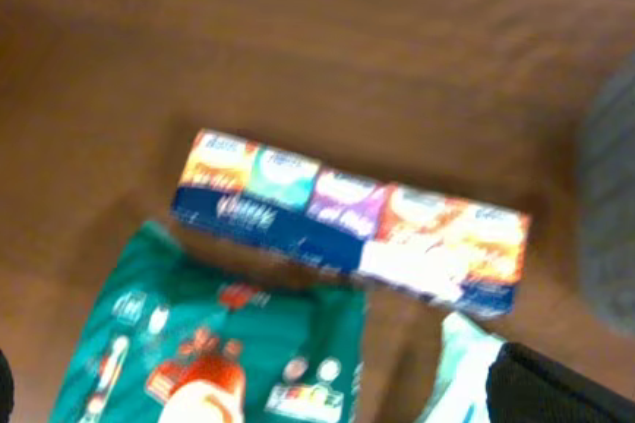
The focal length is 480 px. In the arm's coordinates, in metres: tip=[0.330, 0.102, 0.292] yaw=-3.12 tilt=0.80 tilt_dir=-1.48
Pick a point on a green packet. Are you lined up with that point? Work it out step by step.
Green packet: pixel (214, 379)
Going straight down, the gripper lands at: (282, 375)
Gap right in the image ≈ -0.046 m
Gap up in the image ≈ -0.003 m
Image right, in the arm's axes = (cos(yaw), sin(yaw)) = (cos(-3.12), sin(-3.12)) = (-1.000, -0.022)
Image up, in the arm's axes = (-sin(yaw), cos(yaw)) = (0.022, -1.000)
Move = gap right · image right + gap up · image up = -0.046 · (-1.000, -0.022) + (-0.003) · (0.022, -1.000) = (0.046, 0.004) m
Target = tip + move = (0.330, 0.102) + (0.046, 0.004) = (0.376, 0.106) m
Distance to move = √(0.046² + 0.004²) = 0.046 m
Lined up (within 0.02 m)? 0.046 ≥ 0.02, so no
